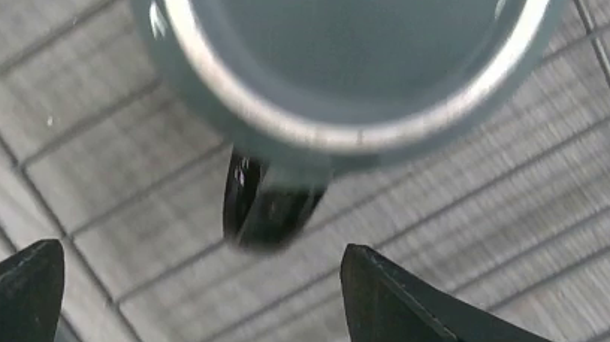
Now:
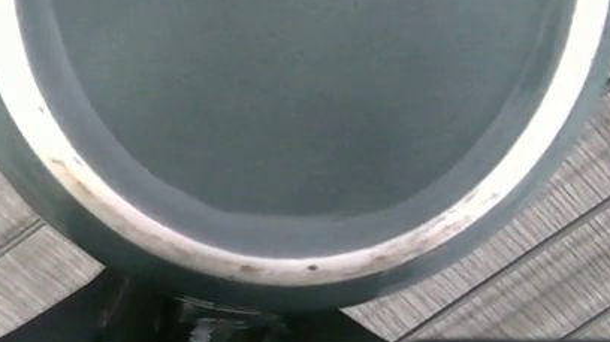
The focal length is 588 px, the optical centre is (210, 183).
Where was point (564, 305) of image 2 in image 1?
[539, 230]
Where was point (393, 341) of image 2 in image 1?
[390, 246]
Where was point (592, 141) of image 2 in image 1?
[575, 89]
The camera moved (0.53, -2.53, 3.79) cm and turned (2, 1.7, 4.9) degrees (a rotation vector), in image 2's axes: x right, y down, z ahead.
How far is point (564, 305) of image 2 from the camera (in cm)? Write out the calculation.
Same point in image 1: (539, 230)
Lens distortion: small
With the camera's turn undone = (539, 230) rotated by (-2, -1.7, -4.9) degrees = (521, 223)
Parallax in y = 223 - 305 = -82 px
Pixels from centre = 223 - 183 = 40 px
Depth = (focal length * move down - pixels from centre * move ahead) / parallax = (588 * (-2.53) - 40 * 3.79) / (-82) = (-1487.64 - 151.6) / (-82) = -1639.24 / (-82) = 20.0 cm
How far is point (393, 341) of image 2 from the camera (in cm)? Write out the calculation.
Same point in image 1: (390, 246)
Lens distortion: small
With the camera's turn undone = (390, 246) rotated by (-2, -1.7, -4.9) degrees = (377, 251)
Parallax in y = 251 - 341 = -90 px
Pixels from centre = 251 - 183 = 68 px
Depth = (focal length * move down - pixels from centre * move ahead) / parallax = (588 * (-2.53) - 68 * 3.79) / (-90) = (-1487.64 - 257.72) / (-90) = -1745.36 / (-90) = 19.4 cm
